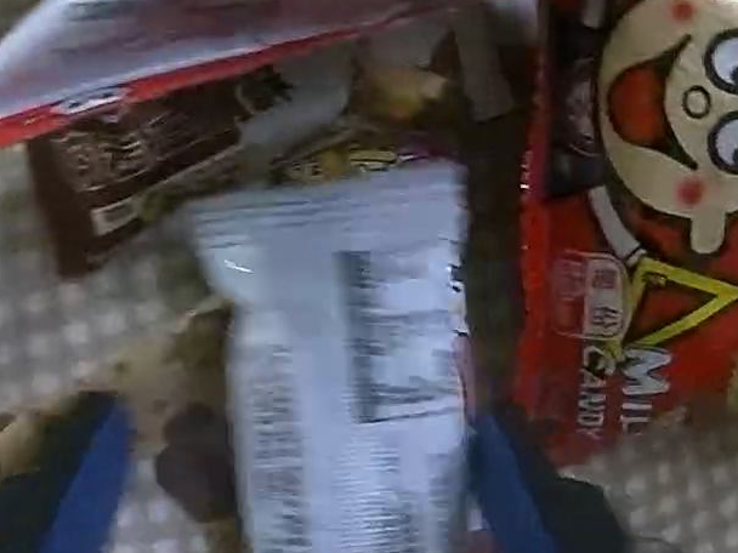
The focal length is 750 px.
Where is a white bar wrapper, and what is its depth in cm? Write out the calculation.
Location: (342, 279)
Edge pixels: (234, 446), (466, 409)
Span in pixels = sqrt((466 - 234)**2 + (446 - 409)**2) = 235 px
True span ~ 3.6 cm
Depth = focal length * true span / span in pixels = 750 * 3.6 / 235 = 11.5 cm
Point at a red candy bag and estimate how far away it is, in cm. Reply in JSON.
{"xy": [700, 251], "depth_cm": 11.1}
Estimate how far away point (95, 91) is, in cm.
7.7
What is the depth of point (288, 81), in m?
0.12
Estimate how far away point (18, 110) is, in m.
0.07
